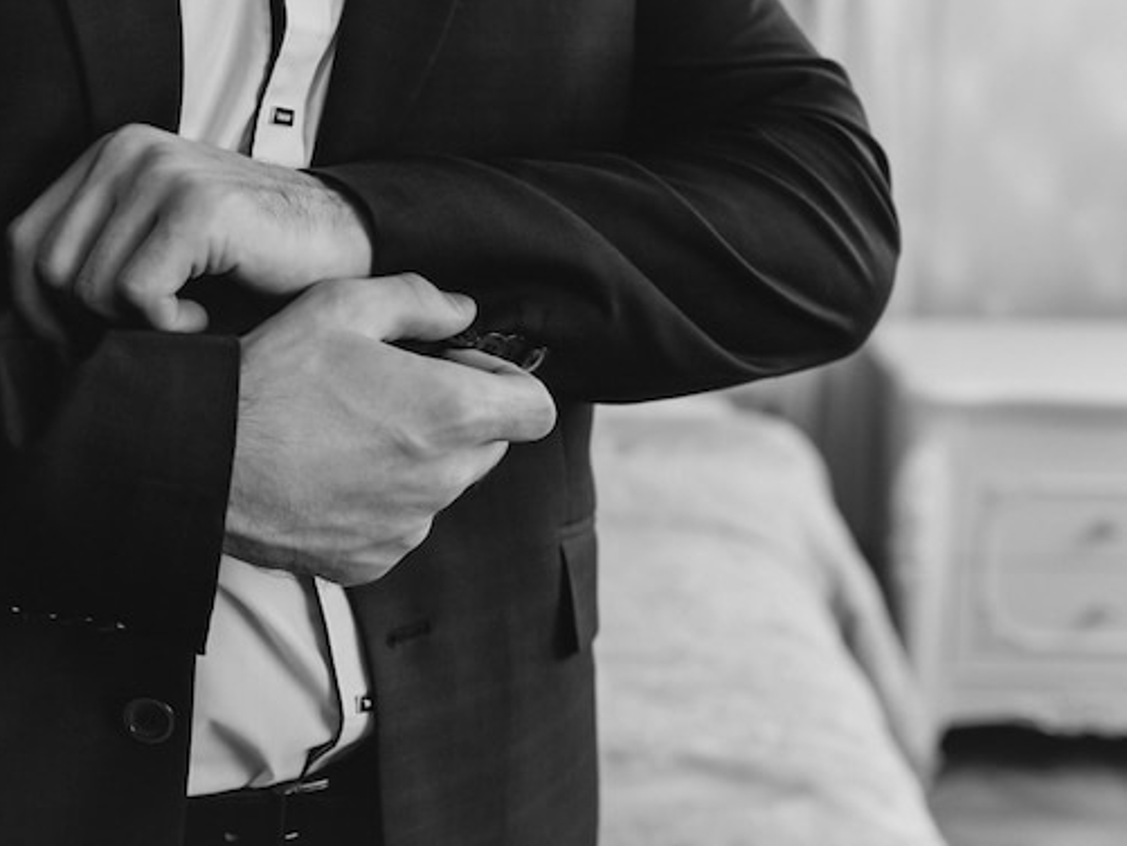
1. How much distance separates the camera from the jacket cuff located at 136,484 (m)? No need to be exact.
1.06 metres
